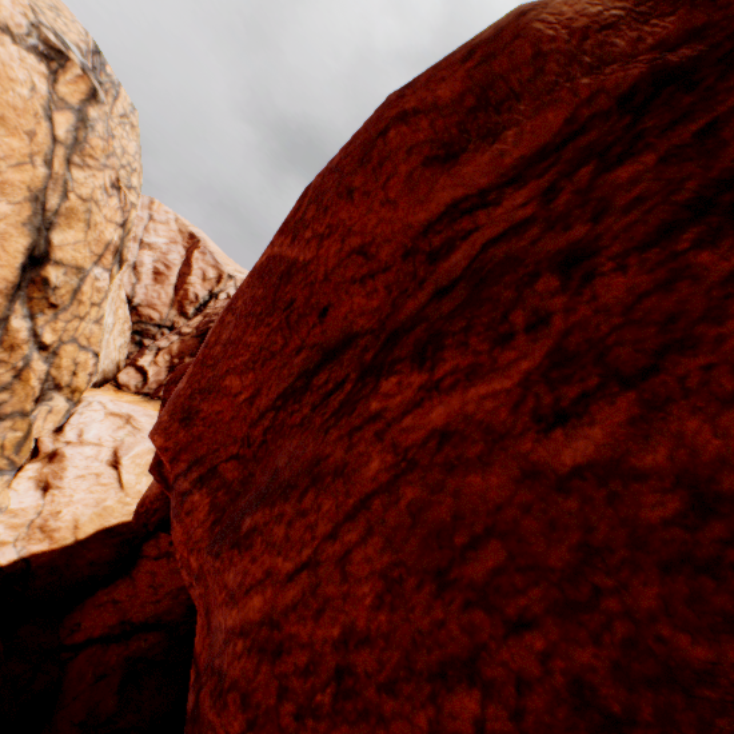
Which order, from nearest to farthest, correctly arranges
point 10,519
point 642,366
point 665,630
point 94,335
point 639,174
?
point 665,630
point 642,366
point 639,174
point 10,519
point 94,335

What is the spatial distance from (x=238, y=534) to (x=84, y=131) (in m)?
21.5

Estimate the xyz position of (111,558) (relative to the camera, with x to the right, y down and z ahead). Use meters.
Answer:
(-11.26, 8.42, 18.15)

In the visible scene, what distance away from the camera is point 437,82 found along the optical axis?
2944mm

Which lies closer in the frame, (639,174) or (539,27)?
(639,174)

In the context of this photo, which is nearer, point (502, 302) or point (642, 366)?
point (642, 366)

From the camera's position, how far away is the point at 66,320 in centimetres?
1897

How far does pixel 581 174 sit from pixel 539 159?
0.36 metres

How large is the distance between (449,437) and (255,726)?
1752 mm

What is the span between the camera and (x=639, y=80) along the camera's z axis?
2670 mm

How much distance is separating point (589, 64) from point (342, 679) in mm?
3783

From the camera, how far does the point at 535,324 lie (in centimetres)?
212

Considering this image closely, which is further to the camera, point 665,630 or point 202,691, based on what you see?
point 202,691

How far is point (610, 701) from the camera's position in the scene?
1375 mm

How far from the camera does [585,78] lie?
2790 mm

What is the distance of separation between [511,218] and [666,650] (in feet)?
6.88

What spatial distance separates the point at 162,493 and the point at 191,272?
29007mm

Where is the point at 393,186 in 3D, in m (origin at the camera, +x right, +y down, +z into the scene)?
(0.17, -1.23, 2.95)

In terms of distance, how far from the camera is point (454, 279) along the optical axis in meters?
2.58

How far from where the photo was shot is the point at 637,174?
7.46 ft

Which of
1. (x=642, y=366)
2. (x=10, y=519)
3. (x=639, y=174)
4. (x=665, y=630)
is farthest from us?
(x=10, y=519)

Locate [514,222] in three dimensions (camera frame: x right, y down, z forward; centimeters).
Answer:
(84, -83, 250)

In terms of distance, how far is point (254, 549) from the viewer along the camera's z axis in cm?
264
